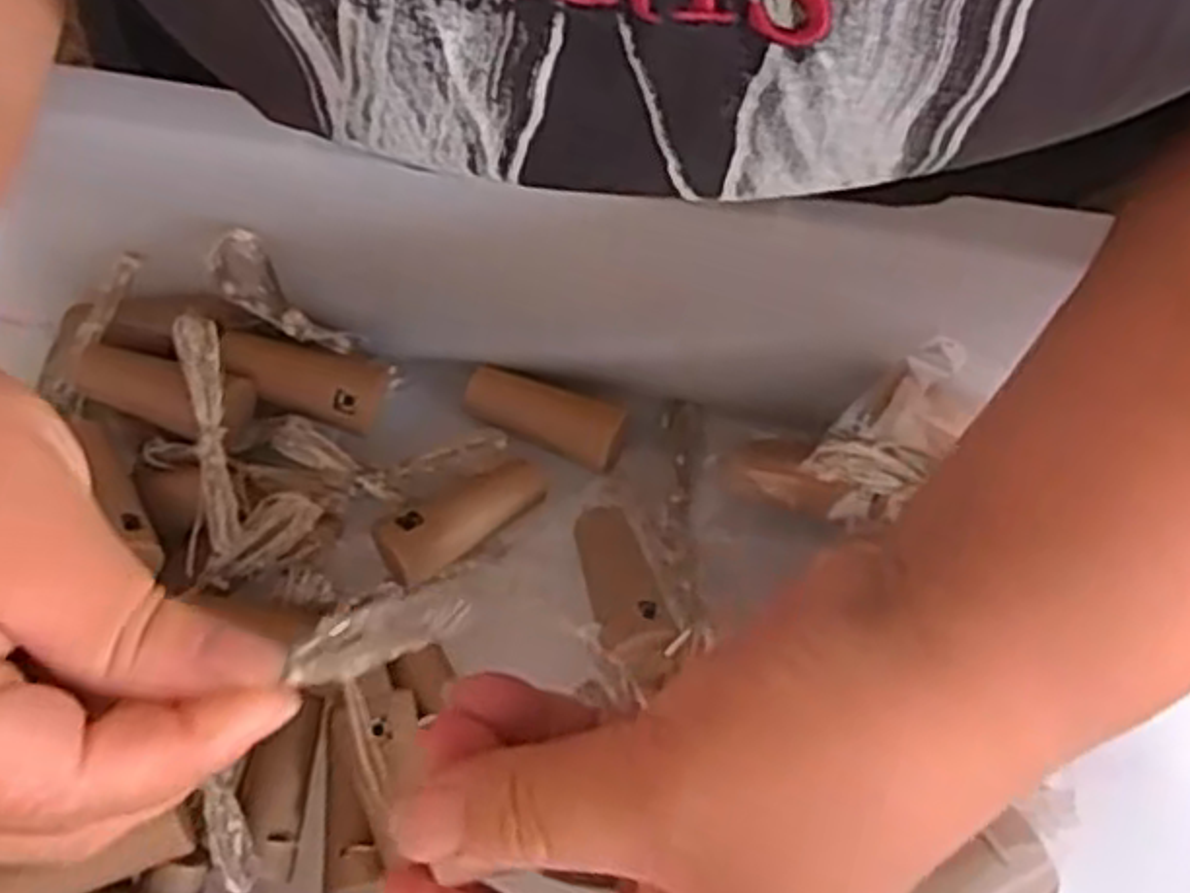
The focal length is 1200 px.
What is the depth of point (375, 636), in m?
0.24
